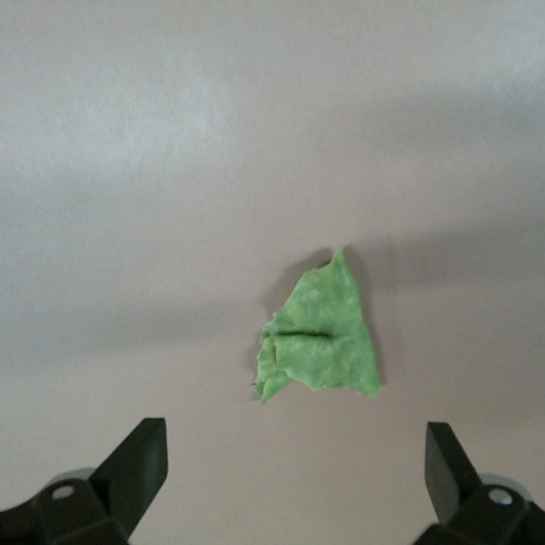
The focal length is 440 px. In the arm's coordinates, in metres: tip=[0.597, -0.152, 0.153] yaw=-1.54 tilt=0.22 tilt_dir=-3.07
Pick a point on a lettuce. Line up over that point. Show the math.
Lettuce: at (319, 334)
Where the gripper would land: (306, 310)
Offset right in the image ~ 0.008 m
Offset up in the image ~ -0.022 m
Image right, in the arm's axes = (cos(yaw), sin(yaw)) = (cos(-1.54), sin(-1.54)) = (0.031, -1.000)
Image up, in the arm's axes = (-sin(yaw), cos(yaw)) = (1.000, 0.031)
Move = offset right * image right + offset up * image up = 0.008 * (0.031, -1.000) + (-0.022) * (1.000, 0.031) = (-0.022, -0.009) m
Target = tip + move = (0.597, -0.152) + (-0.022, -0.009) = (0.575, -0.161) m
Distance to move = sqrt((-0.022)**2 + (-0.009)**2) = 0.024 m
Lined up before the move (within 0.02 m)? 0.024 >= 0.02, so no
